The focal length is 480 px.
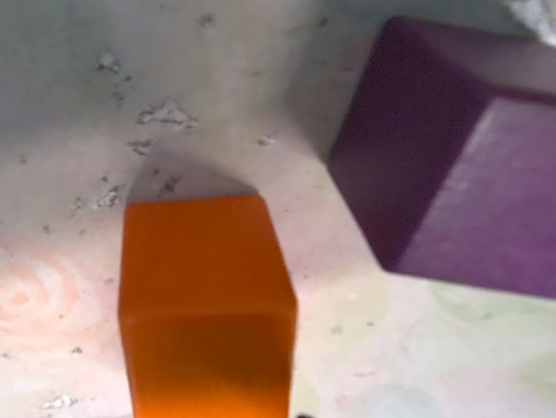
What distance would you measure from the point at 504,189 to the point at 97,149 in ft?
0.210

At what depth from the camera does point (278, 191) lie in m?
0.102

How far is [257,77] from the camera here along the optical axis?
0.086 metres

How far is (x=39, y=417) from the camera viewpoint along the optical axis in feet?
0.444

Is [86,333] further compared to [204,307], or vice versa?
[86,333]

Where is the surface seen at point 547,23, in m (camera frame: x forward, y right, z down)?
(0.092, 0.042, -0.029)

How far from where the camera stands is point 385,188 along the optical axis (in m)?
0.082

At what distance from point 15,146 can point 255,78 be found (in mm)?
48

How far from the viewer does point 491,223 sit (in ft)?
0.253

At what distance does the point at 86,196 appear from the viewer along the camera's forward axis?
0.094 m

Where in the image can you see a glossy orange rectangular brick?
(202, 363)

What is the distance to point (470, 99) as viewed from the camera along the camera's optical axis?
0.222 feet

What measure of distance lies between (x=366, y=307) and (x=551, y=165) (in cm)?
6.2

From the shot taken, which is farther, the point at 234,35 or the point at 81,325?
the point at 81,325

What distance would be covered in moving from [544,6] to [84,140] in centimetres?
8.0

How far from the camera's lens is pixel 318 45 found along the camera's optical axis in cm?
8.6

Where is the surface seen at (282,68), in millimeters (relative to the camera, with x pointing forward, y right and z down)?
(86, 0, -23)
